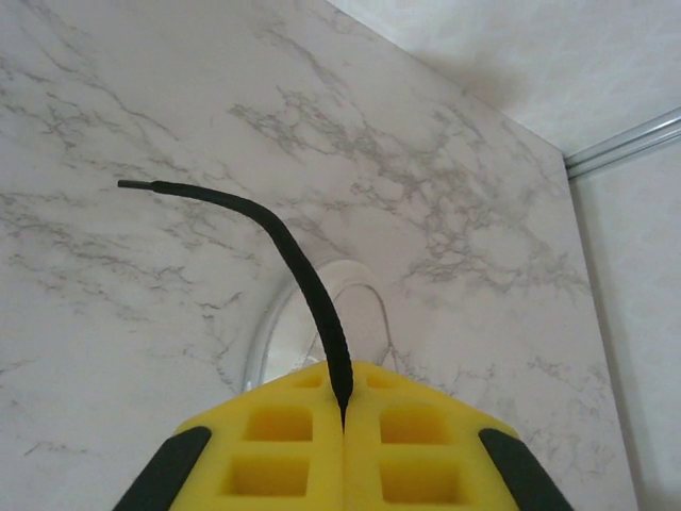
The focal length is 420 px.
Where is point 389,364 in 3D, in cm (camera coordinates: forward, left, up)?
(26.1, -3.2, -7.0)

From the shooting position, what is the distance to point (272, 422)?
72 mm

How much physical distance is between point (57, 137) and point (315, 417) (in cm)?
24.2

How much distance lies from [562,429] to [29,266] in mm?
509

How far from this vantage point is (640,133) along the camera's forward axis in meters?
0.613

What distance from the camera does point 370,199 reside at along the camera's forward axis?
0.370 metres

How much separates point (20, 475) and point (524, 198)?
0.558 meters

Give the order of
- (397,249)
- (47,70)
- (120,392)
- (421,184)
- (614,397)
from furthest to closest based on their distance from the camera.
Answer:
(614,397) → (421,184) → (397,249) → (47,70) → (120,392)

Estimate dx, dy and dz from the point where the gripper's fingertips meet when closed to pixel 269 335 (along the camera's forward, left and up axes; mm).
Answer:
(155, 43, -19)

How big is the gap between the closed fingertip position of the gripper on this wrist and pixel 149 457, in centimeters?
17.5

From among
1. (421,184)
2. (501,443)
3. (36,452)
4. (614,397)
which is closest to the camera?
(501,443)

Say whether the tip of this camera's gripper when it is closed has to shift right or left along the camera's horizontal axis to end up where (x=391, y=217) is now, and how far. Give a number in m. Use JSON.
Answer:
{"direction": "right", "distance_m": 0.046}

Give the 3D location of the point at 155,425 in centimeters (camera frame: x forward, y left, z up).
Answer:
(22.2, 9.8, -9.2)

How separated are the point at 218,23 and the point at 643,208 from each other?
63.2cm

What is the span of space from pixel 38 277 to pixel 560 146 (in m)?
0.705

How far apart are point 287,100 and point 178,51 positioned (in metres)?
0.089

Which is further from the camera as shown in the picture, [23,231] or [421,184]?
[421,184]

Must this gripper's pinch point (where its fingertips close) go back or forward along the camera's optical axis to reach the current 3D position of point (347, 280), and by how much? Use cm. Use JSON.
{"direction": "forward", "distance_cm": 17.5}

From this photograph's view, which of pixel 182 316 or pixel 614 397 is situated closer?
pixel 182 316

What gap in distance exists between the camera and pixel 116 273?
231 millimetres

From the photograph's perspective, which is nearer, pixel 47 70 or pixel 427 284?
pixel 47 70

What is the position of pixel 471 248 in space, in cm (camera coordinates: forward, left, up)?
(44.5, -14.2, 0.6)

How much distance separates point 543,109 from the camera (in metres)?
0.572

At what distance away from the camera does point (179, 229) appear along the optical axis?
0.850 ft

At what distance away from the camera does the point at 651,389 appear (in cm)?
56.7

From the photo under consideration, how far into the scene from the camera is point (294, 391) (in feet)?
0.248

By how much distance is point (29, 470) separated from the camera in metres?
0.187
